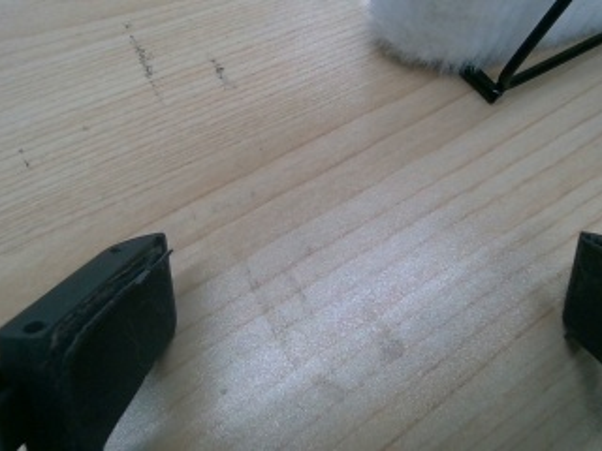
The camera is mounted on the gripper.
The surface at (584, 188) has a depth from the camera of 10.9 cm.
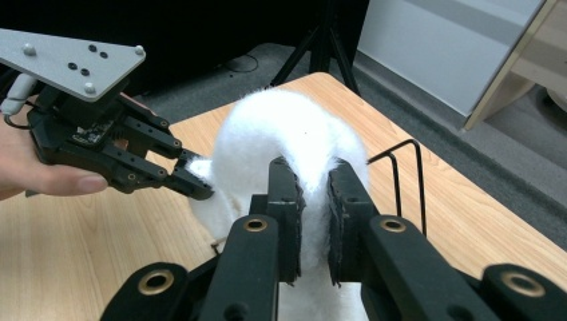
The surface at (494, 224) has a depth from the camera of 37.6 cm.
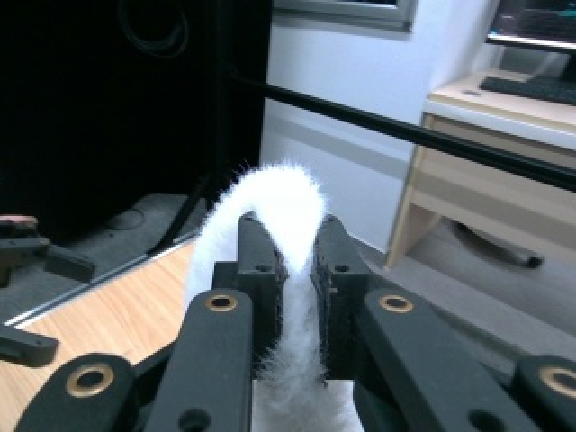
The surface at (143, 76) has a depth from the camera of 145.6 cm.
